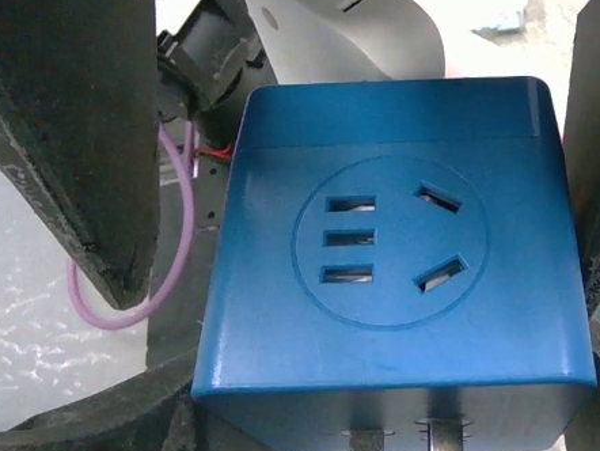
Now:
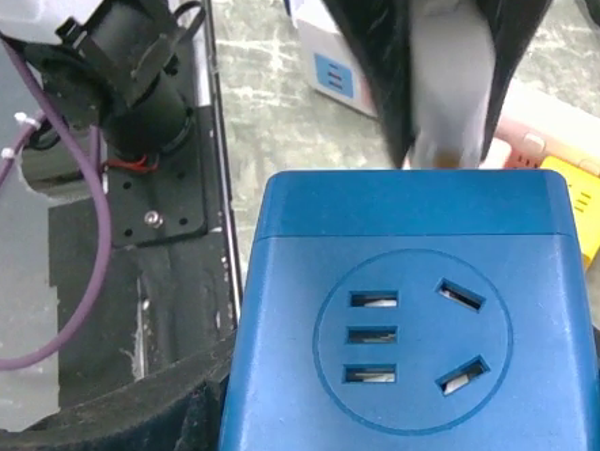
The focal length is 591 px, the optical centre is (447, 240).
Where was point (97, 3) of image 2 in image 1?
[187, 15]
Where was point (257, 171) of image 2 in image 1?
hidden
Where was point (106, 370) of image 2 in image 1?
[184, 336]
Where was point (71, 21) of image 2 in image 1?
[165, 33]
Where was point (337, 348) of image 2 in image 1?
moved
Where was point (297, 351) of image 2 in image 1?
moved
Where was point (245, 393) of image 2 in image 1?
moved
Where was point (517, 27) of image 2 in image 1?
moved
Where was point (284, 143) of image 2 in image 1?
hidden
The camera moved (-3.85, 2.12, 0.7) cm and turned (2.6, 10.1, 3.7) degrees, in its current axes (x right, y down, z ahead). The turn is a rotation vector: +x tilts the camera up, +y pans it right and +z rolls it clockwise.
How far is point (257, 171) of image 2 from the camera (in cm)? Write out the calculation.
In image 1: hidden, so can't triangulate
Estimated depth ≈ 46.5 cm
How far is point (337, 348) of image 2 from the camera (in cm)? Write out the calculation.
In image 1: it moved, so can't triangulate
Estimated depth ≈ 9.3 cm
